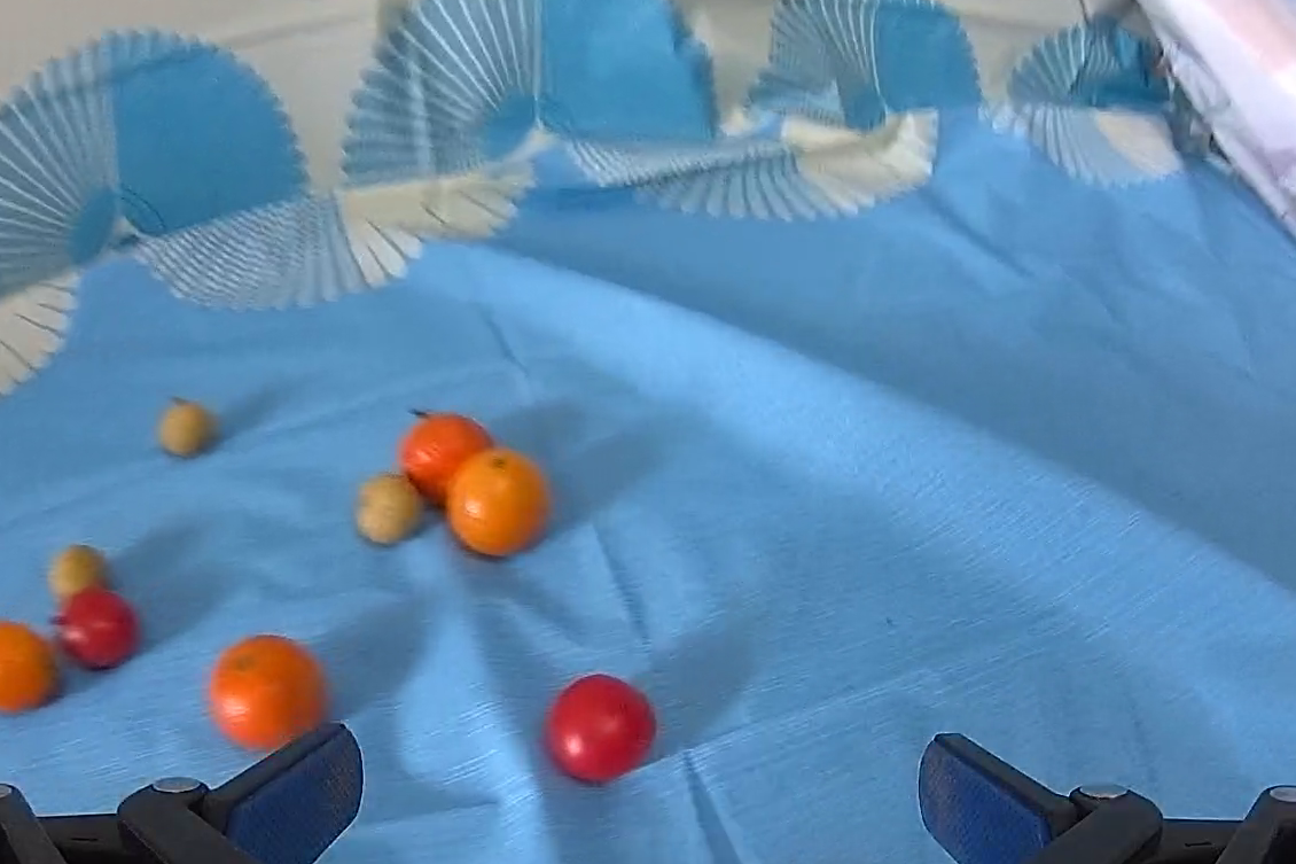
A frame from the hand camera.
If a hook dragged the blue cloth at pixel 882,512 horizontally until it reached the nearer side edge of the picture, would it move right or left? -> right
If you cut the photo in half but wanted to keep the part of the blue cloth at pixel 882,512, which half would you keep, right or left? -> right
